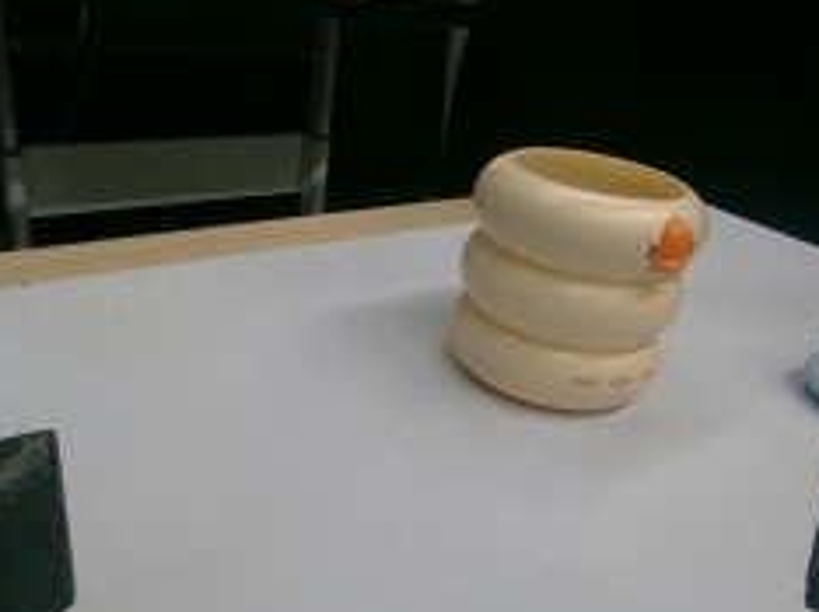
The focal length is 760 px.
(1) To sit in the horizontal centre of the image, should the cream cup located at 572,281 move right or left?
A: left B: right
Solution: A
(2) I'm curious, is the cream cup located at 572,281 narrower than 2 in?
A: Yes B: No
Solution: B
